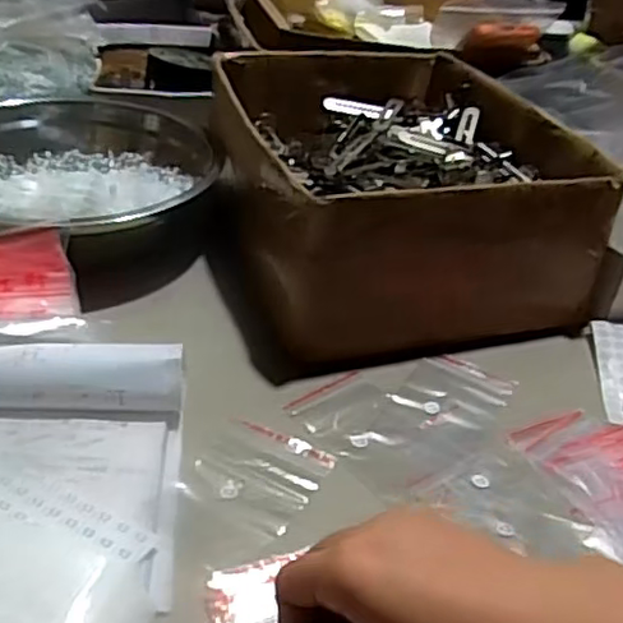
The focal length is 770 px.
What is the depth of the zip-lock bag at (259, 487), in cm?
45.4
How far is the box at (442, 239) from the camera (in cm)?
66.1
